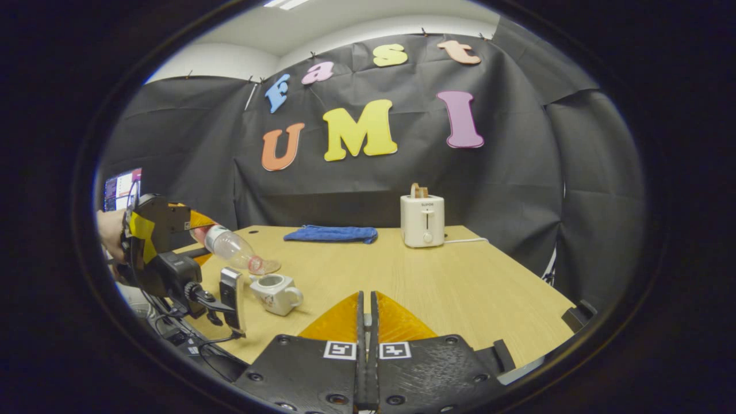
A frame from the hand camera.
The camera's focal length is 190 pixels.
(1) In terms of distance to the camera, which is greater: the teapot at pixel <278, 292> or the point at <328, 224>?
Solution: The point at <328, 224>, it's more distant.
